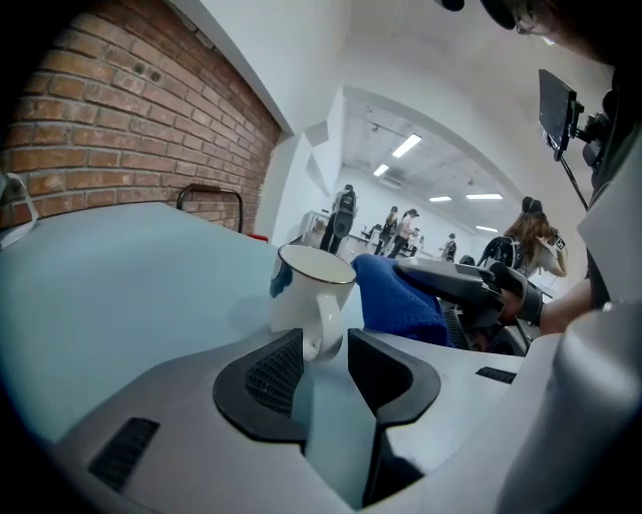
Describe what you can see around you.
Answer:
My gripper's dark jaws are beside a white mug on a pale blue table, with a bright blue cloth nearby. A red brick wall rises on the left, and a person is close by on the right. Beyond a white archway, several people are standing in a bright room with ceiling lights.
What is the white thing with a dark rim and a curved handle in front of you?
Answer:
A mug
Camera distance of the blue cloth near (396,298)?
Answer:
Approx. 10.0cm
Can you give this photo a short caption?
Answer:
Gripper at a tabletop in a busy room
Compute the depth difference, pixel (394,179) minus the mug near (306,290).
Answer:
Approx. 474.1cm
